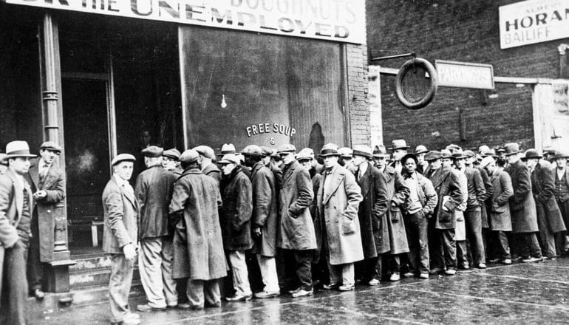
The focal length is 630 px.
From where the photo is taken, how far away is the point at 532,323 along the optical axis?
21.1 ft

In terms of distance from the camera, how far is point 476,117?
17.6 m

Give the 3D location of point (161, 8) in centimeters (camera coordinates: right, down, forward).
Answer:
(-185, -232, 951)

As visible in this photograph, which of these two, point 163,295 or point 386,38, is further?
point 386,38

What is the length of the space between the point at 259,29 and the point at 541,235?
6.63 metres

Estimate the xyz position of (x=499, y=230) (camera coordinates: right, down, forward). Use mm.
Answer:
(3829, 1219, 11273)

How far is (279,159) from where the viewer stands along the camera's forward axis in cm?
942

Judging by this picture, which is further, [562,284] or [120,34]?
[120,34]

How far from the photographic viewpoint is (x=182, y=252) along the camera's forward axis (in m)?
7.82

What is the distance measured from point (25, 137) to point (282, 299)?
469cm

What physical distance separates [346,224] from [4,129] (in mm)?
5351

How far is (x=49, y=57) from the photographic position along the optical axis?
8180 mm

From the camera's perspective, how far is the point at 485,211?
1121cm

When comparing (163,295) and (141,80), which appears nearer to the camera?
(163,295)

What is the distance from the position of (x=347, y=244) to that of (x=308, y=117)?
3.25 meters

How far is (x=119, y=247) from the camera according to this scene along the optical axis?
6848 mm

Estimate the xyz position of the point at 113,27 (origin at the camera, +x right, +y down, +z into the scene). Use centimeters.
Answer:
(-282, -222, 1041)

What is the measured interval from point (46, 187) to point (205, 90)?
10.6 feet

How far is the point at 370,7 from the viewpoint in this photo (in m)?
19.7

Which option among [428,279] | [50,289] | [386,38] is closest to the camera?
[50,289]

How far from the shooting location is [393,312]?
7164mm

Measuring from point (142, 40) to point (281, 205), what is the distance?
4.14m

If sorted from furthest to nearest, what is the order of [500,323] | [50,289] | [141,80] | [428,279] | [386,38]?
[386,38] → [141,80] → [428,279] → [50,289] → [500,323]
